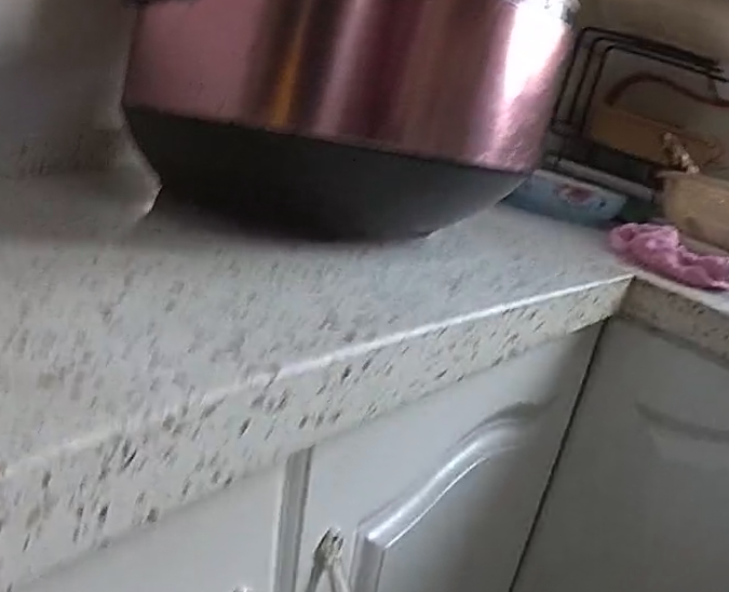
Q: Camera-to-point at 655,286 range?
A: approx. 593 millimeters
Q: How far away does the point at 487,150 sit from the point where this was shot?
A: approx. 422 millimeters
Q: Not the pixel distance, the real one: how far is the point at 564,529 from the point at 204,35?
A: approx. 627 millimeters
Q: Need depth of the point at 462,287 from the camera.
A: approx. 403 millimeters
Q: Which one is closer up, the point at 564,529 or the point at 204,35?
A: the point at 204,35
